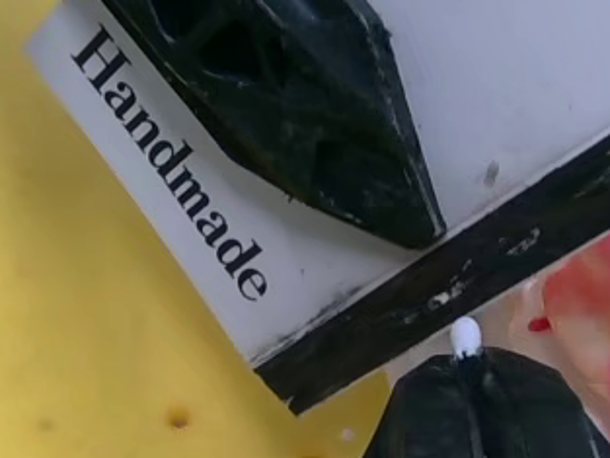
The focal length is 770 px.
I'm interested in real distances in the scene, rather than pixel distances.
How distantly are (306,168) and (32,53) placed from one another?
0.182 feet

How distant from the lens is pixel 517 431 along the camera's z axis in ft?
0.241

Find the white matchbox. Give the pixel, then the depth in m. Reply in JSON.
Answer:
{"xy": [425, 45], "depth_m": 0.098}

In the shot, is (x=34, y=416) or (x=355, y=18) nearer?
(x=355, y=18)

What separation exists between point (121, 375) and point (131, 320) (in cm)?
1.3

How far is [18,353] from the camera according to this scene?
0.544 ft

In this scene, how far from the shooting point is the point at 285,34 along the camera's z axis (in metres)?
0.095

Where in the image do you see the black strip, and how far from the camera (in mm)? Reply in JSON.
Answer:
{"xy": [531, 238], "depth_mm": 99}

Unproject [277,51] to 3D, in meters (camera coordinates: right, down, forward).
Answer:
(-0.003, -0.022, 0.098)

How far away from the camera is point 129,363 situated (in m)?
0.168

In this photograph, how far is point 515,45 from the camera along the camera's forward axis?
0.094 metres

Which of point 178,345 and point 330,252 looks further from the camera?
point 178,345

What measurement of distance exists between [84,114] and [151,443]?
0.230 ft

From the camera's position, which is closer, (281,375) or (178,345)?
(281,375)

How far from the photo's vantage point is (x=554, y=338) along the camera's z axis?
14.6cm

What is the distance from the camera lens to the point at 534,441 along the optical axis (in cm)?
7.1

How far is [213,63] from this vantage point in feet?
0.335

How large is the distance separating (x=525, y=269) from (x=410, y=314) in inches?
0.70

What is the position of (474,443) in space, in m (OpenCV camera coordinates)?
(0.017, 0.021, 0.073)
